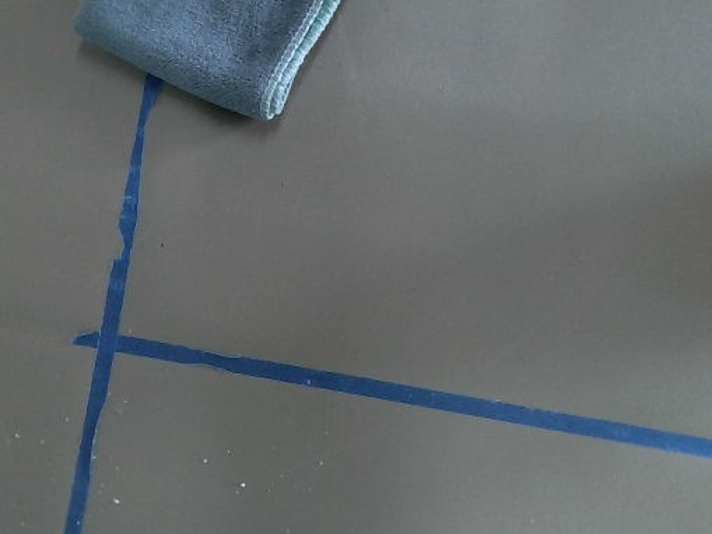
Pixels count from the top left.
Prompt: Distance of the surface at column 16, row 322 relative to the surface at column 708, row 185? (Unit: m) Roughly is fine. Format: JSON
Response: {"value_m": 0.38}

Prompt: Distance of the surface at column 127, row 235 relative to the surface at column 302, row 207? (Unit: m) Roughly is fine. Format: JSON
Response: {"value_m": 0.10}

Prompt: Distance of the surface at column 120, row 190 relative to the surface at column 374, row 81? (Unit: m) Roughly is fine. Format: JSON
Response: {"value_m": 0.15}

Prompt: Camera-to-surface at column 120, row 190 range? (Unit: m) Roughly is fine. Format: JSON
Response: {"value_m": 0.35}

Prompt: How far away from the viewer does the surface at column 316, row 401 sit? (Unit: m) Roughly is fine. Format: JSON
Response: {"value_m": 0.35}

